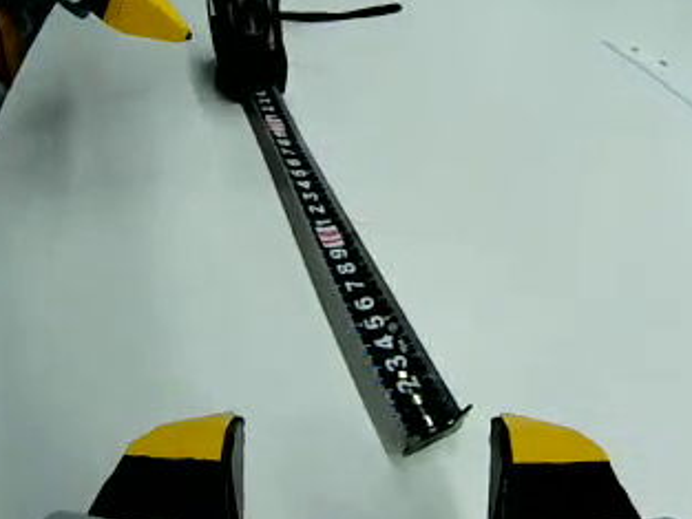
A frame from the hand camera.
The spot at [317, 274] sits 21.0 cm from the camera.
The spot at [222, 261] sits 21.9 cm from the camera.
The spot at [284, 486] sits 15.6 cm from the camera.
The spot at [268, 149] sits 26.3 cm from the camera.
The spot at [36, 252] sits 22.2 cm from the camera.
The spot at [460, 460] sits 16.1 cm from the camera.
